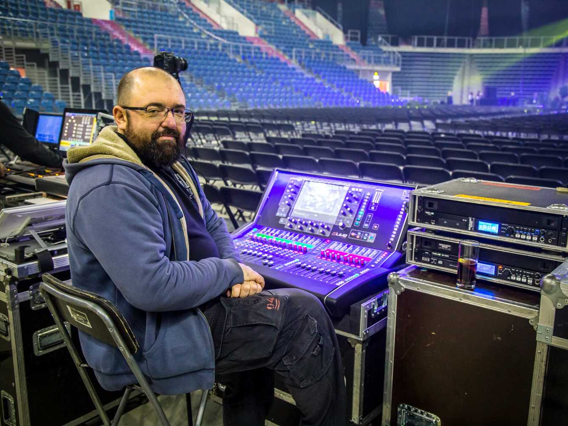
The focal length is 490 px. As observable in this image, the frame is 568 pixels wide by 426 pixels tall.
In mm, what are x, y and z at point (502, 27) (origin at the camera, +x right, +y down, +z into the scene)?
(11882, -10107, 26461)

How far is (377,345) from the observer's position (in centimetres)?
208

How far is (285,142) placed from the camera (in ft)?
25.7

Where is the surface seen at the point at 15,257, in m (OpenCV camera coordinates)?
(-1.05, 0.17, 1.96)

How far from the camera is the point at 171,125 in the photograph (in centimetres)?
162

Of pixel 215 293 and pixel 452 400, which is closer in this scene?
pixel 215 293

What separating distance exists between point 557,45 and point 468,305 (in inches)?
1155

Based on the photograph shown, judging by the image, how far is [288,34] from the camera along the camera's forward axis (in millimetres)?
23144

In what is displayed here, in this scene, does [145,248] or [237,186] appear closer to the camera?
[145,248]

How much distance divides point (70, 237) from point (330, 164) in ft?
14.2

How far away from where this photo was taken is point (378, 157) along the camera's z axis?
614 centimetres

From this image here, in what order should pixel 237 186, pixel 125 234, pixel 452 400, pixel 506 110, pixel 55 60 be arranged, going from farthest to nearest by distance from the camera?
1. pixel 506 110
2. pixel 55 60
3. pixel 237 186
4. pixel 452 400
5. pixel 125 234

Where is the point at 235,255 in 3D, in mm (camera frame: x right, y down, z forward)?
(-194, 170, 1976)

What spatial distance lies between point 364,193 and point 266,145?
15.9 feet

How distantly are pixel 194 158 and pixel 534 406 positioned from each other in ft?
20.3

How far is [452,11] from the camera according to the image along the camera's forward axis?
2574 cm

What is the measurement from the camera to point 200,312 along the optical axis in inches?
59.9

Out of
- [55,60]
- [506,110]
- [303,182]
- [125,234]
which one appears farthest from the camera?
[506,110]

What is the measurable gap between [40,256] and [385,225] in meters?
1.44

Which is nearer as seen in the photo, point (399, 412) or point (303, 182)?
point (399, 412)

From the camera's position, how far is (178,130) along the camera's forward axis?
1650mm

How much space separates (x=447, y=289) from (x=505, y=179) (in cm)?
305

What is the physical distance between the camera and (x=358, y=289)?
190 centimetres
